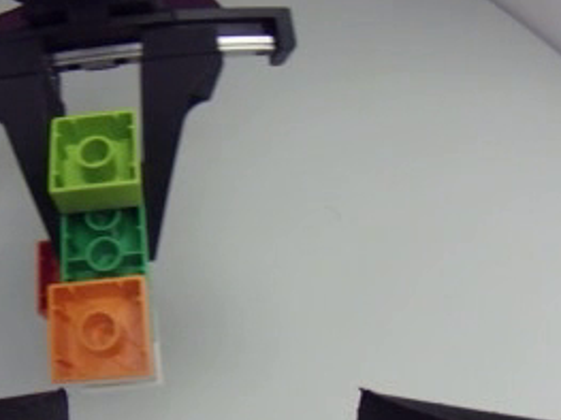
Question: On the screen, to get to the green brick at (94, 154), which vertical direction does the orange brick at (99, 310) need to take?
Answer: up

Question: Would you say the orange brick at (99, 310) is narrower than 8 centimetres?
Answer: yes

